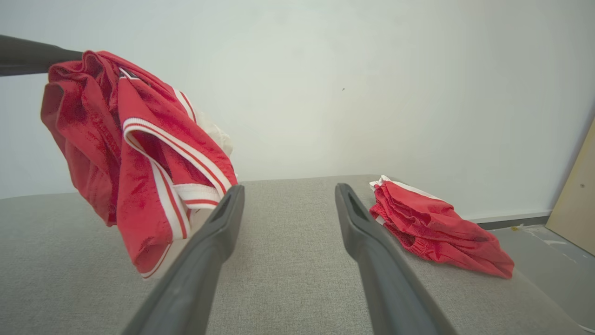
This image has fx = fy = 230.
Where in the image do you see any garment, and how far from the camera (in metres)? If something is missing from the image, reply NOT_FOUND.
<140, 153>, 0.196 m
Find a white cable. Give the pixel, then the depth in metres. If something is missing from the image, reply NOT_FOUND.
NOT_FOUND
